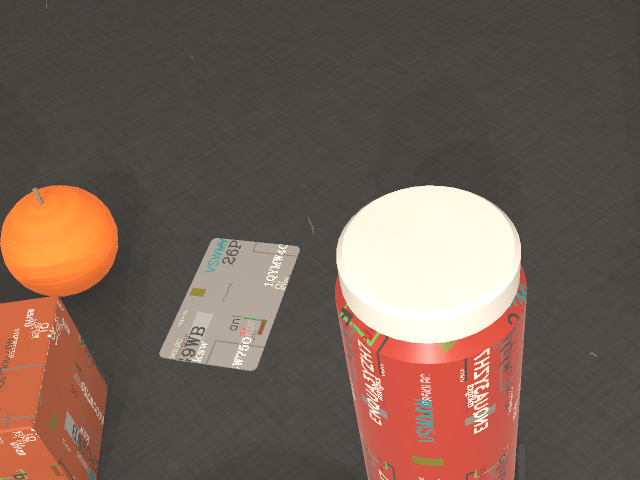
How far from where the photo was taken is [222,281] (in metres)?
0.470

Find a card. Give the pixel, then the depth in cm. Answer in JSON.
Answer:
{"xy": [231, 304], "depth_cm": 45.7}

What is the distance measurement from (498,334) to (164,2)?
52.0 cm

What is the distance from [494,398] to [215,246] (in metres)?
0.244

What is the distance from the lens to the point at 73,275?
0.448 meters

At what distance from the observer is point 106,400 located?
0.425 m

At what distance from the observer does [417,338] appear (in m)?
0.254

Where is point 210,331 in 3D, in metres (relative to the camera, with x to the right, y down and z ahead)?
(-0.058, 0.048, 0.446)

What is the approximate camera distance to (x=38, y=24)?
0.696 m

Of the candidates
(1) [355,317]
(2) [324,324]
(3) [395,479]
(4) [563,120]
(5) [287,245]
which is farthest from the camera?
(4) [563,120]

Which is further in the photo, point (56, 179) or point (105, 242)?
point (56, 179)

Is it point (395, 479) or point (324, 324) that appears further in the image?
point (324, 324)

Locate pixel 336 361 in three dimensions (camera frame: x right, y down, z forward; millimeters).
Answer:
(8, 61, 423)

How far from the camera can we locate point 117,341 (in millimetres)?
451

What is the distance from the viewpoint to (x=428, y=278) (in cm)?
25.5

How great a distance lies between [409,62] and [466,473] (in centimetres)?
35.2

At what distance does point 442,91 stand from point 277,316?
209 mm

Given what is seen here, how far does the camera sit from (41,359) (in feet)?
1.159
